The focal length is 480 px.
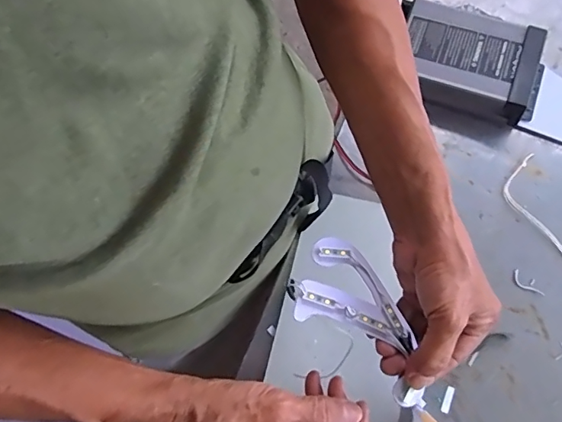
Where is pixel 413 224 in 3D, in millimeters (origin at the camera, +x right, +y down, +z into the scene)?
(100, 10, 349)

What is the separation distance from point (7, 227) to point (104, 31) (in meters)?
0.123

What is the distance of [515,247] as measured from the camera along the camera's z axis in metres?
0.505

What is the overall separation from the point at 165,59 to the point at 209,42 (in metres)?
0.038

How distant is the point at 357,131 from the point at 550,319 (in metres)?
0.304

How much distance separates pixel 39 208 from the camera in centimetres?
28.1

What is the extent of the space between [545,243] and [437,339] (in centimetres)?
25.8

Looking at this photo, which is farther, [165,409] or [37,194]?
[165,409]

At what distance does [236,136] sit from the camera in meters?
0.314

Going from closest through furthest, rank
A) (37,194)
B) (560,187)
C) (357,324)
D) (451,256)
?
(37,194), (451,256), (357,324), (560,187)

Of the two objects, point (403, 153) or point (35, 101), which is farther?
point (403, 153)

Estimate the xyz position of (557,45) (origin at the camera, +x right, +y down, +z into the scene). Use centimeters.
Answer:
(35.5, -21.3, 56.6)

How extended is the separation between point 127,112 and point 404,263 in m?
0.222

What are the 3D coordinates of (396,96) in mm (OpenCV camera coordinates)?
(88, -87, 350)

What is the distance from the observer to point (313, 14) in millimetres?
378

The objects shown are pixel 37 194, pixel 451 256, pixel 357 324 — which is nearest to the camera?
pixel 37 194

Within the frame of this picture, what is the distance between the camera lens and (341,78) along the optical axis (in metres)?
0.377

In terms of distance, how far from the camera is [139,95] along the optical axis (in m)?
0.281

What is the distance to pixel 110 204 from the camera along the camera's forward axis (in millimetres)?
296

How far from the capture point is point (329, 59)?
15.07 inches

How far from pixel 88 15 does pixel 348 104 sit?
21.3 cm

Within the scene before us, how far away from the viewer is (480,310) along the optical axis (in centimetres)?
34.4

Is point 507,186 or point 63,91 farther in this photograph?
point 507,186
